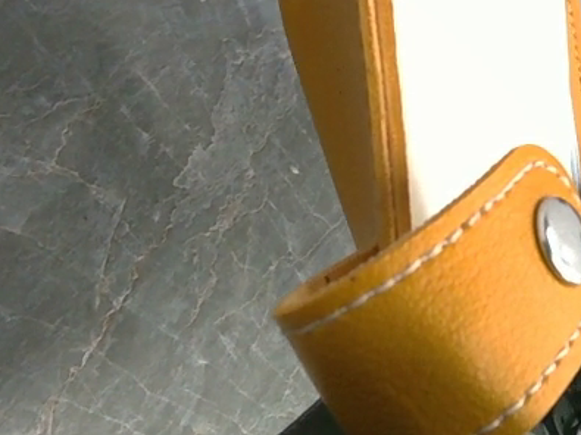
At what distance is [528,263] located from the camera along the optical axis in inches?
2.36

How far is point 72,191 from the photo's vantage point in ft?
0.69

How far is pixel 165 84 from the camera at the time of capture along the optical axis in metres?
0.24

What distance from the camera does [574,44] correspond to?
0.14m

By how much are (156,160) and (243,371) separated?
82 millimetres

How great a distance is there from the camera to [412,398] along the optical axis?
5.9 cm

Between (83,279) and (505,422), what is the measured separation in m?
0.17

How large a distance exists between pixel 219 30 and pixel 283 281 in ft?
0.34

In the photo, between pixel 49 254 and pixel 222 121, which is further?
pixel 222 121

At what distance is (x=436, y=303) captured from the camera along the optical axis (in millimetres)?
57

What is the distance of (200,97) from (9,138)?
7.2cm

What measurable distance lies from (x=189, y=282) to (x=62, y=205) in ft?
0.16

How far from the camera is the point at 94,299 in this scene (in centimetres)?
20.7

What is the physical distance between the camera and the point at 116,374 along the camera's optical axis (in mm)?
208

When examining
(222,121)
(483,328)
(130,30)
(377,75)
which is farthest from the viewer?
(222,121)

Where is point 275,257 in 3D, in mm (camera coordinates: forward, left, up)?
(263, 5, -17)

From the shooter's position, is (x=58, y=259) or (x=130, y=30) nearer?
(x=58, y=259)

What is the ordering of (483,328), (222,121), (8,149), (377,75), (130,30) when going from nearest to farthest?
(483,328), (377,75), (8,149), (130,30), (222,121)

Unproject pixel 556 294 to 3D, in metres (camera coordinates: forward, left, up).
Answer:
(0.061, -0.027, -0.008)

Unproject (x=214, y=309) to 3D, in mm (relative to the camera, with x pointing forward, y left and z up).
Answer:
(237, 26, -33)

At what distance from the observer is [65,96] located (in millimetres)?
213

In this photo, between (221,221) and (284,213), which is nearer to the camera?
(221,221)
